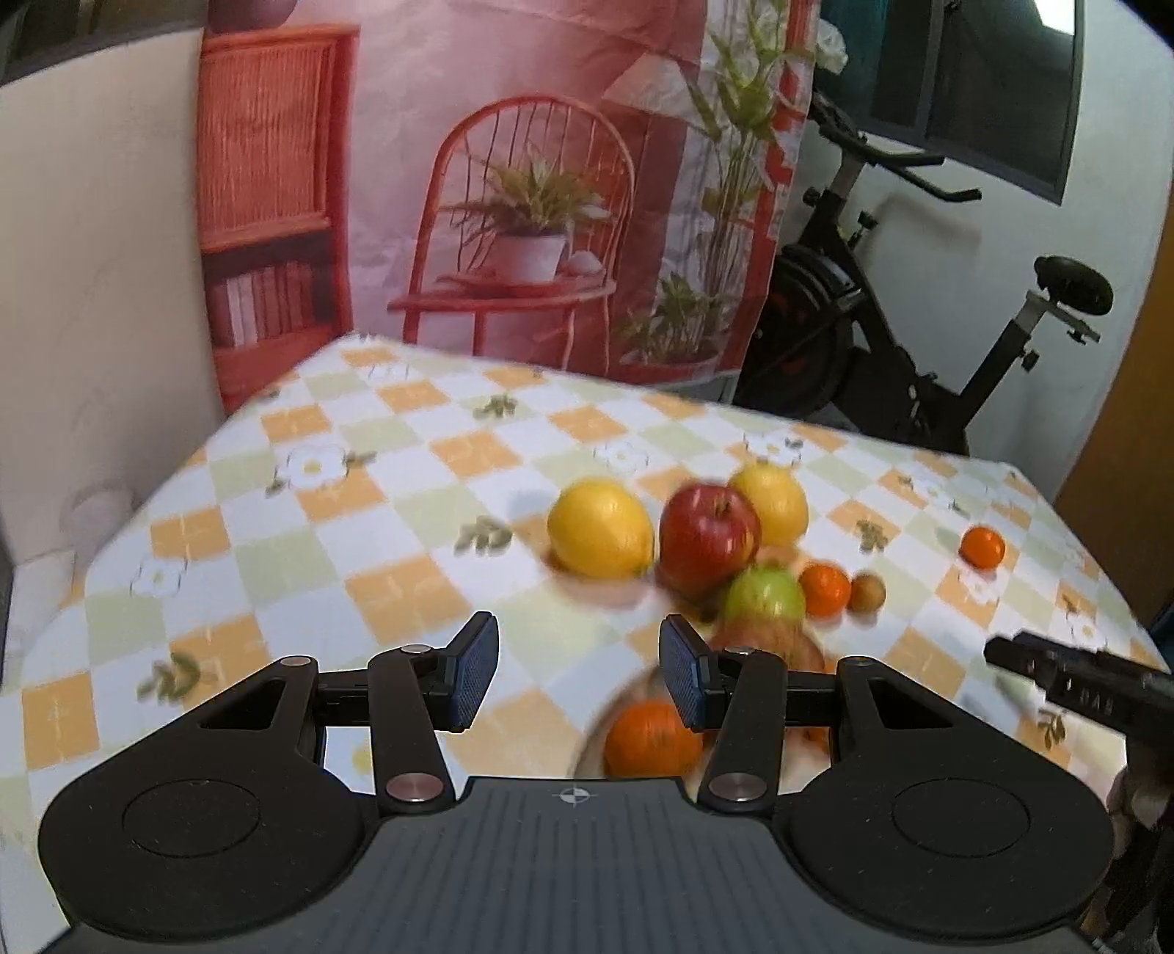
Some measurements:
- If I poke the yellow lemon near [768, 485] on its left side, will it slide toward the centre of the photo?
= no
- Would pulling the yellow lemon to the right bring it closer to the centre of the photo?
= no
